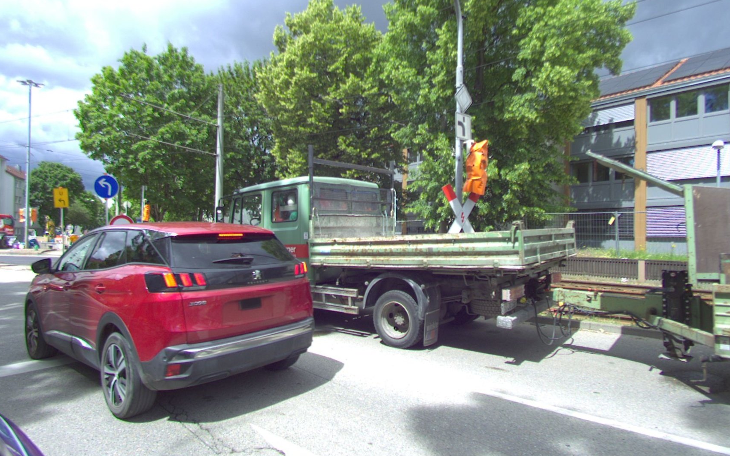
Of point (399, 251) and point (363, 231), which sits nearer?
point (399, 251)

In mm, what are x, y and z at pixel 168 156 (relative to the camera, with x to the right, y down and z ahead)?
(-13591, -4749, 29270)

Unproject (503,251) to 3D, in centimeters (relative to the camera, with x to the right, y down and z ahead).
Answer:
(144, 24, 450)

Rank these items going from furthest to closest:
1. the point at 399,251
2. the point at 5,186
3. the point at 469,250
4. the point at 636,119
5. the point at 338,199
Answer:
the point at 5,186 > the point at 636,119 > the point at 338,199 > the point at 399,251 > the point at 469,250

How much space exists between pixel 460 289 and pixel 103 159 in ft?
92.3

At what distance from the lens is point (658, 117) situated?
71.9 ft

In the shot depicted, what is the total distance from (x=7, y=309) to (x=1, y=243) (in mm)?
32833

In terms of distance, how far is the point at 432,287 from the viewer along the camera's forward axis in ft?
17.5

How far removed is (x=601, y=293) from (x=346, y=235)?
370cm

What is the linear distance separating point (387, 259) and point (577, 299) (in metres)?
2.25

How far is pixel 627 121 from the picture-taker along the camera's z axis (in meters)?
22.6

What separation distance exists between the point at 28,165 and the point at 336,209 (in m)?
34.8

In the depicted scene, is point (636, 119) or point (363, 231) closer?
point (363, 231)

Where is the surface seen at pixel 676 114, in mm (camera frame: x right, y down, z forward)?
(14375, -5094, 20094)

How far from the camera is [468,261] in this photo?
4717mm

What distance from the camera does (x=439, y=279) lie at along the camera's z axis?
5772 millimetres

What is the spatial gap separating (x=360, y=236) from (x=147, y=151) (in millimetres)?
24164

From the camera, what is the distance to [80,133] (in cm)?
2977

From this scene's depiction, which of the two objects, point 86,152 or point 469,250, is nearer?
point 469,250

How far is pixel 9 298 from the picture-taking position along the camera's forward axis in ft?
35.4

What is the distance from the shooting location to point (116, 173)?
26603mm

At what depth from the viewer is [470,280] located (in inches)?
202

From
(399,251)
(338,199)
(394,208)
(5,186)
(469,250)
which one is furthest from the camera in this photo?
(5,186)
